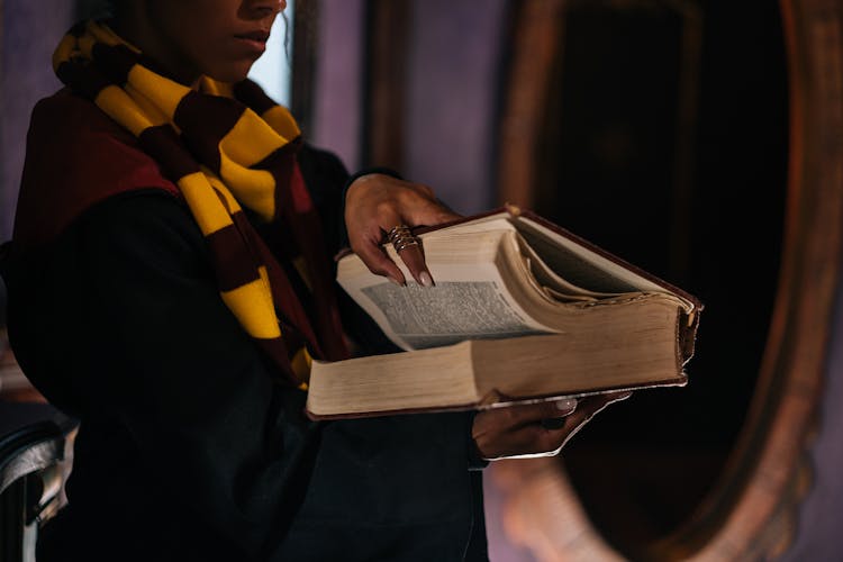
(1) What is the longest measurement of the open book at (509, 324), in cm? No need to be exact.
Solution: At its longest, the open book at (509, 324) measures roughly 29cm.
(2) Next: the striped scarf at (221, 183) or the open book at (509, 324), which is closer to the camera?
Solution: The nearer to the camera, of the striped scarf at (221, 183) and the open book at (509, 324), is the open book.
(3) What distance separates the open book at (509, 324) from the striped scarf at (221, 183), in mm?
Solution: In the real scene, the open book at (509, 324) and the striped scarf at (221, 183) are separated by 343mm, point to point.
